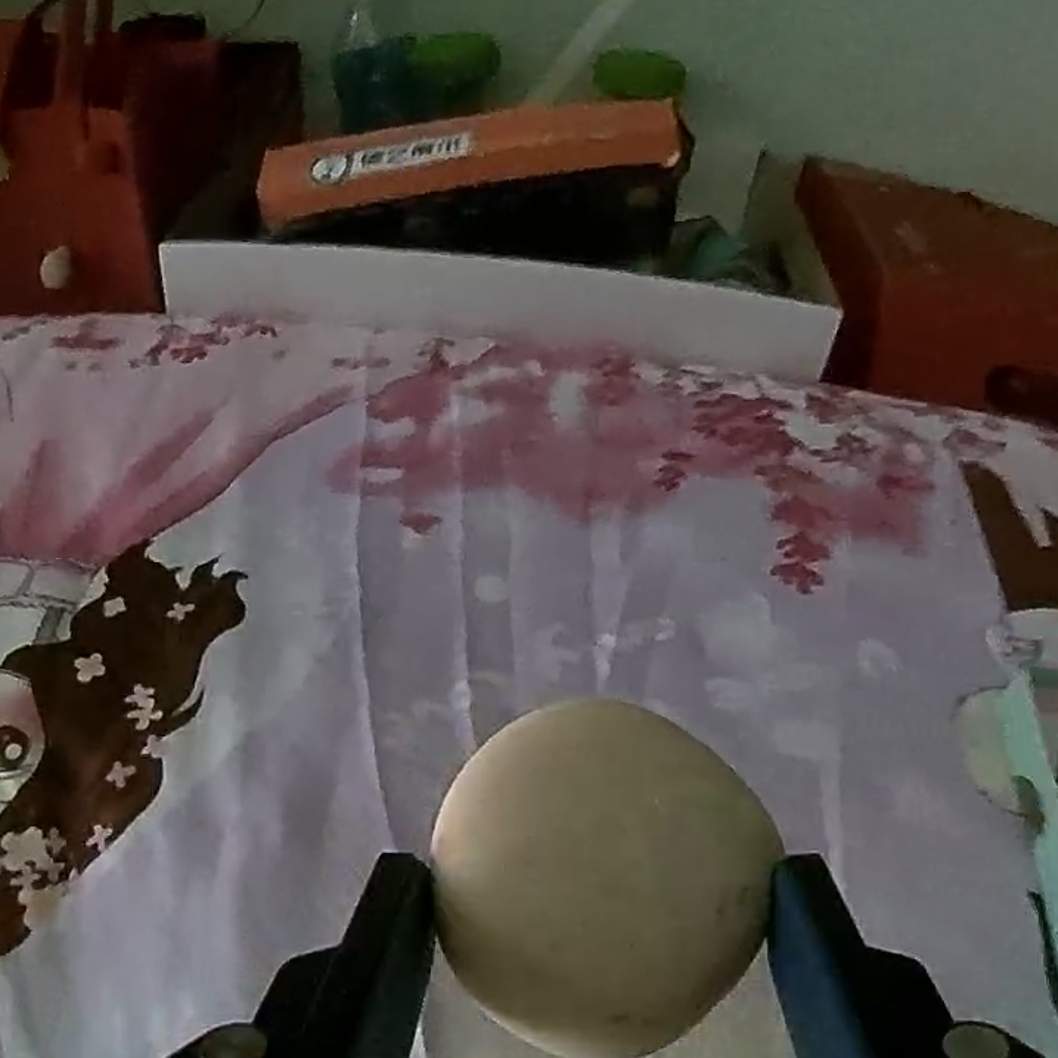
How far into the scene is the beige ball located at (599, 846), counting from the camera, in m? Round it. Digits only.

0.11

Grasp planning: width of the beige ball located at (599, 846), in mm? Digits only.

46

